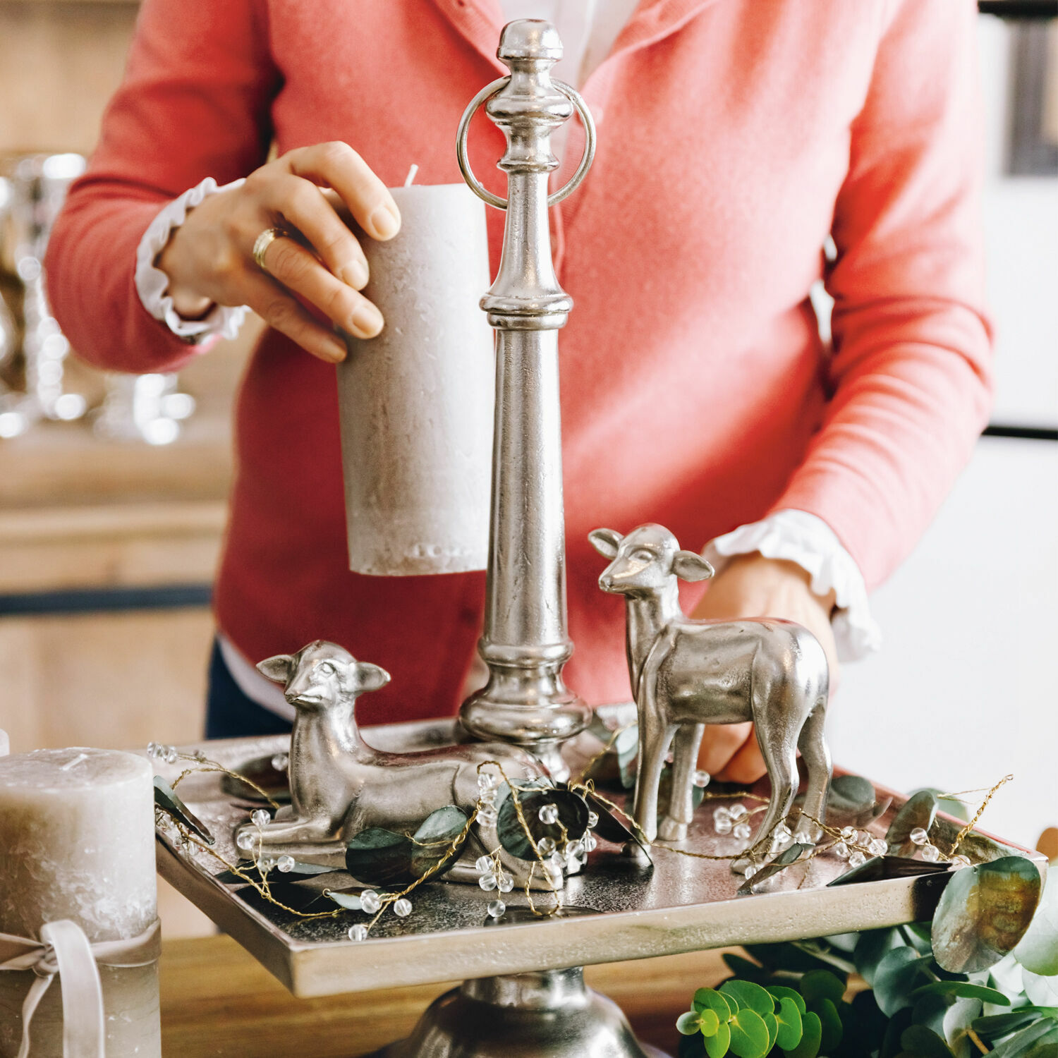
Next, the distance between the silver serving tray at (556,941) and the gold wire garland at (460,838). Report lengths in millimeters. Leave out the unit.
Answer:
74
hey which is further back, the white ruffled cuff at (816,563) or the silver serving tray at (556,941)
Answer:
white ruffled cuff
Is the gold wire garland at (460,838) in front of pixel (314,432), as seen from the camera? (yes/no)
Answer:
Yes
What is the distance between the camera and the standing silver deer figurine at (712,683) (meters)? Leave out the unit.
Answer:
0.94
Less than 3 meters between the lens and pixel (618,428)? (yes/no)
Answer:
Yes
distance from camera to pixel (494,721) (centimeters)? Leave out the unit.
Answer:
98
